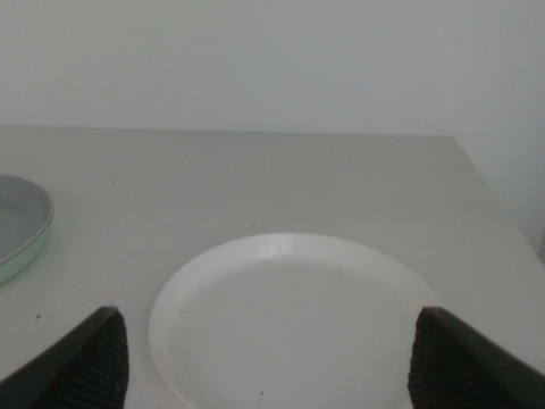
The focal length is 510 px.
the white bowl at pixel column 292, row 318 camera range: 34.5 centimeters
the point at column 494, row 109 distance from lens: 63.5 centimeters
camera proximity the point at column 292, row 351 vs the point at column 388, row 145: The point at column 292, row 351
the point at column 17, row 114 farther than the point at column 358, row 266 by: 26.4 centimeters
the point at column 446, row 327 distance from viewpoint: 10.6 centimeters
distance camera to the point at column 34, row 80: 62.7 centimeters
